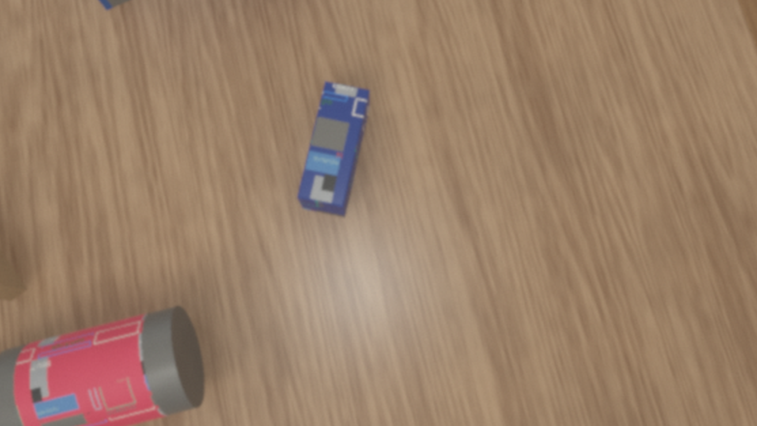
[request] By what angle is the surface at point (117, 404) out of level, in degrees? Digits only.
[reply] 36
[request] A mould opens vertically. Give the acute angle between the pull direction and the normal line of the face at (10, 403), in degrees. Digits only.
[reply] 5
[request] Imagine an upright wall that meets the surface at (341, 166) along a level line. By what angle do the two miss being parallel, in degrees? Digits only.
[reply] 90
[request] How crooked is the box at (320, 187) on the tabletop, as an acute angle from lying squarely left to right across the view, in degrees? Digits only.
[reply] 78
